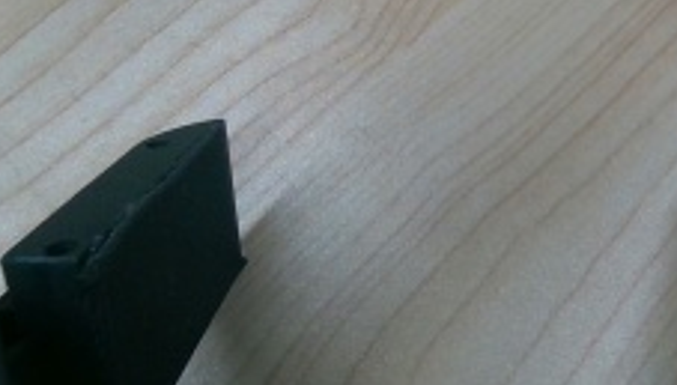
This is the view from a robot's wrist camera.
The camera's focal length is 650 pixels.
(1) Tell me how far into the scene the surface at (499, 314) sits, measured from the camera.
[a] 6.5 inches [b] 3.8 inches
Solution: b
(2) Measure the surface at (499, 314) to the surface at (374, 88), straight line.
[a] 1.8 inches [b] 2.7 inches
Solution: a
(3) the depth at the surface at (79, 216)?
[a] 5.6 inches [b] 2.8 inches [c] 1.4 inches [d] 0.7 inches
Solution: b
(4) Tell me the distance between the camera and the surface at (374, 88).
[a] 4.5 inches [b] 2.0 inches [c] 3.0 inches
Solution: a
